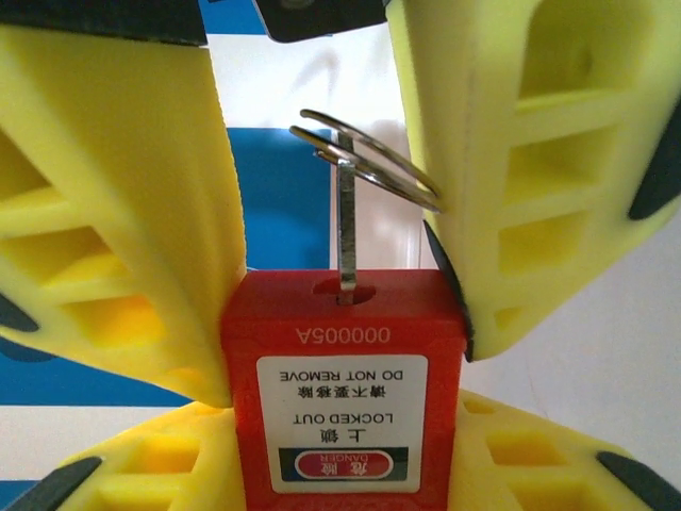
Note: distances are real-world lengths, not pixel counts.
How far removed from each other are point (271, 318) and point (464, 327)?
0.097ft

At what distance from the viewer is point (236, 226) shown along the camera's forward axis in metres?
0.073

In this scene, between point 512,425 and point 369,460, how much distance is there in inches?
1.01

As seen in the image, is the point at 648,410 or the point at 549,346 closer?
the point at 648,410

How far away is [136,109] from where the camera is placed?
1.74 inches

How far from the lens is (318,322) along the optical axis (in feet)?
0.210

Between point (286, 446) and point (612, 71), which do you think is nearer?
point (612, 71)

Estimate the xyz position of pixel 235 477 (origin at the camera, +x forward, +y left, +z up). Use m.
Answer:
(0.066, 0.017, -0.035)

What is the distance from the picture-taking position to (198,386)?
2.62 inches

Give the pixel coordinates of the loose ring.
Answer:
(372, 160)

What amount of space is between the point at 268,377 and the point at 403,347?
0.073 feet

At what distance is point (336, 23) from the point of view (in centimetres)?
13.2

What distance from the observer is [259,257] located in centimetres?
61.3

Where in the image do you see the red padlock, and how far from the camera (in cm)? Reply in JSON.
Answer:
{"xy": [345, 373], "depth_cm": 6.7}

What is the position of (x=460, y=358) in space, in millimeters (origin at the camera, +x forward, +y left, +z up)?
(66, -19, -16)

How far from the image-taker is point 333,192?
0.602 metres

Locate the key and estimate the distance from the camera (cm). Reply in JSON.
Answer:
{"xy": [345, 228], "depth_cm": 7.2}

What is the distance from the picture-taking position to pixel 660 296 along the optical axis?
159 mm

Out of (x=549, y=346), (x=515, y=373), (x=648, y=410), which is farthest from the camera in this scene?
(x=515, y=373)
